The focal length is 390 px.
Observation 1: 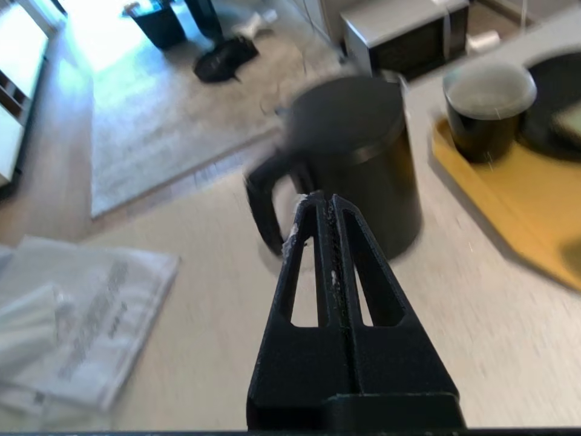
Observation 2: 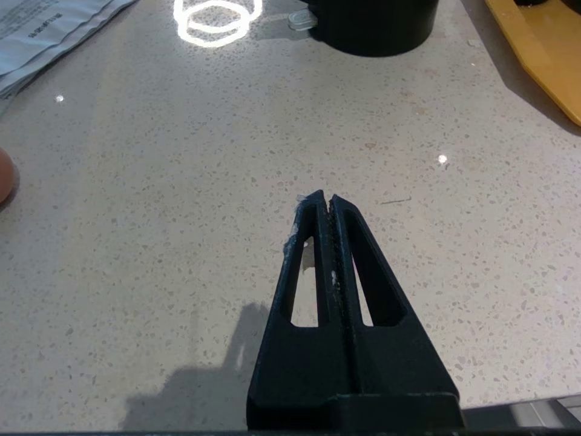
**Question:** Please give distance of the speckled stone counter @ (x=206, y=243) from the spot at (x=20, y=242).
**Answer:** Approx. 147 mm.

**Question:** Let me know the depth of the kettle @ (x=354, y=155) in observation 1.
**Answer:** Approx. 338 mm.

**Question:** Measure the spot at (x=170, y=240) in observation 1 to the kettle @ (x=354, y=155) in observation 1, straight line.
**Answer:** Approx. 373 mm.

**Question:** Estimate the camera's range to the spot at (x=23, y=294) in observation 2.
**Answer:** Approx. 279 mm.

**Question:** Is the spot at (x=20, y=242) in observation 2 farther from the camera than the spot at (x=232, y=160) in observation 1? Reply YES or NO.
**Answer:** NO.

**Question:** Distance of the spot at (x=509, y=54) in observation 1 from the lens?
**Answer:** Approx. 620 mm.

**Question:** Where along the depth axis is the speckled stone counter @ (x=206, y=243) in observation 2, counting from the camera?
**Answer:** Approx. 297 mm.

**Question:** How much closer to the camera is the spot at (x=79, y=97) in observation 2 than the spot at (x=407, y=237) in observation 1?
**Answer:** 77 mm.

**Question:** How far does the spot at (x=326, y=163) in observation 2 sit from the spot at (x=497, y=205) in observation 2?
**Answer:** Approx. 142 mm.

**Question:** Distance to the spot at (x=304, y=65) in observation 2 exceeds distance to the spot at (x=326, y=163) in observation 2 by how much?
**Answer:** Approx. 64 mm.

